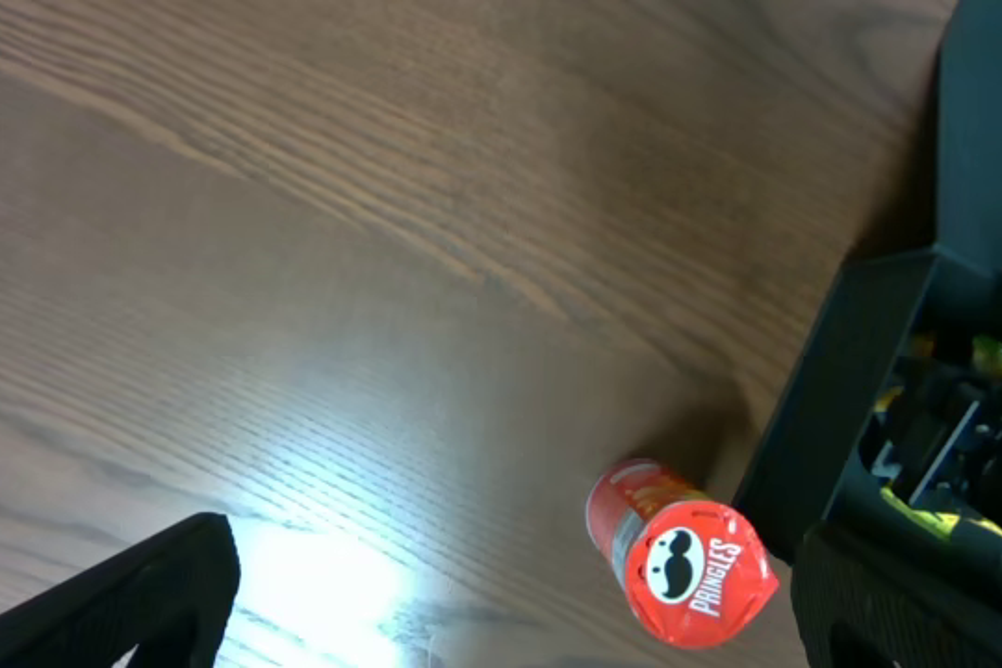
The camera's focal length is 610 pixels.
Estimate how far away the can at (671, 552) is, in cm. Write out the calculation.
Physical size ≈ 6.5 cm
Edges: (618, 582), (738, 515)
Apparent size = sqrt((738 - 618)^2 + (582 - 515)^2) = 137 px
Depth = focal length * physical size / apparent size = 610 * 6.5 / 137 = 28.9 cm
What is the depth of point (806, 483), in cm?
32.7
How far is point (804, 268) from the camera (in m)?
0.39
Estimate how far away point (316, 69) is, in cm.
36.9
